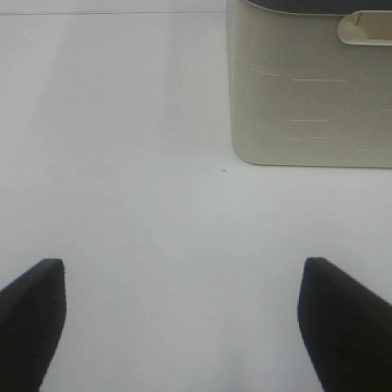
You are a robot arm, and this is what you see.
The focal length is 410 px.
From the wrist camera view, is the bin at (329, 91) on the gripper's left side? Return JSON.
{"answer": false}
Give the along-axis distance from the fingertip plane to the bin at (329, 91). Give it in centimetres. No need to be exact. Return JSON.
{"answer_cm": 27}
